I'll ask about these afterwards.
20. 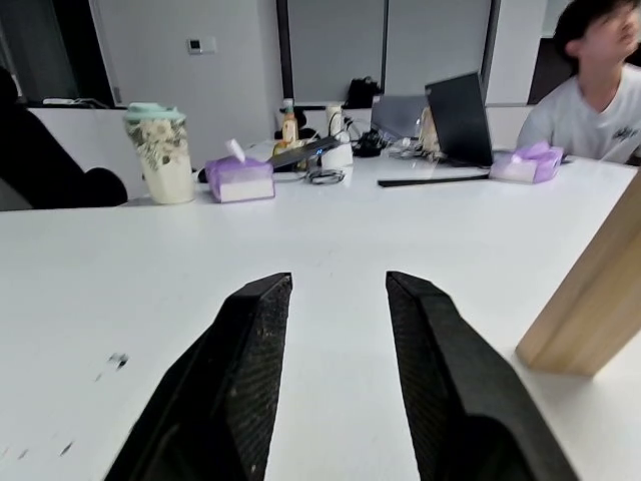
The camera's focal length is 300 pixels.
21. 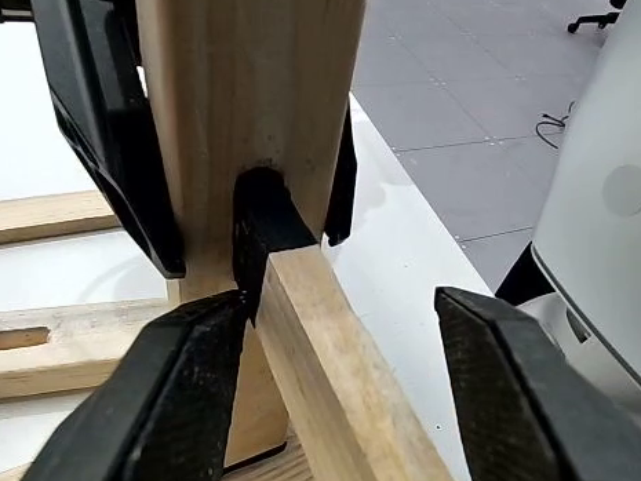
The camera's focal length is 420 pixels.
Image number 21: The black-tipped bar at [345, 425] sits 7 cm from the camera.
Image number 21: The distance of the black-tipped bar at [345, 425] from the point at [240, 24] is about 8 cm.
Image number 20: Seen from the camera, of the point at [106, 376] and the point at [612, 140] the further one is the point at [612, 140].
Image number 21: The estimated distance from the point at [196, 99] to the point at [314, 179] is 3 cm.
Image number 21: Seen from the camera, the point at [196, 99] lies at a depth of 9 cm.
